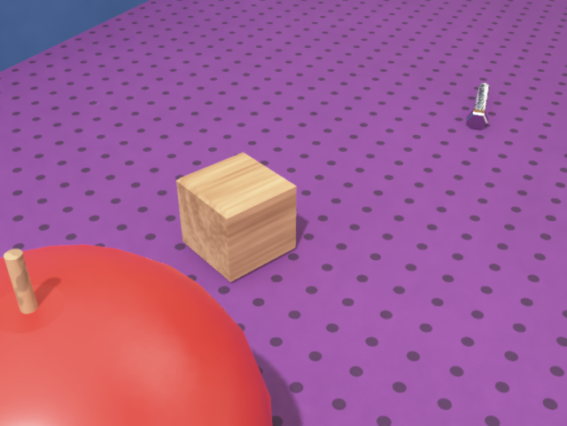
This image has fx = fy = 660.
Question: depth check: the cube near (237, 215) vs point (19, 344), which is farther
Answer: The cube near (237, 215).

Question: What depth does the camera see the bolt near (479, 106) at?
Answer: 288 millimetres.

Question: What's the z-distance of point (151, 384) from the camera?
Answer: 94 millimetres.

Question: Can you measure the bolt near (479, 106) to the cube near (237, 215)?
Answer: 146 millimetres.

Question: Farther one, point (48, 379) or point (252, 368)?
Answer: Point (252, 368).

Question: Point (258, 2) further away than point (419, 271)? (yes/no)
Answer: Yes.

Question: What's the z-distance of point (132, 327) from the camera?
Answer: 99 millimetres.

